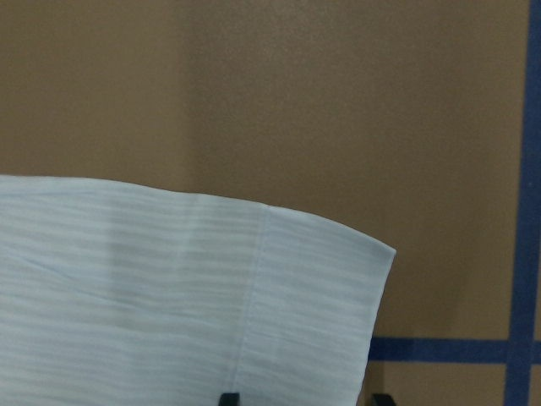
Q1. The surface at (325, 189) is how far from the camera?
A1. About 15.3 centimeters

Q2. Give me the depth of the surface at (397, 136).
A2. About 15.2 centimeters

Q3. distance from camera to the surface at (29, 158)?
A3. About 15.3 centimeters

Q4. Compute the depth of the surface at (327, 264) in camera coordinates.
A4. About 15.2 centimeters

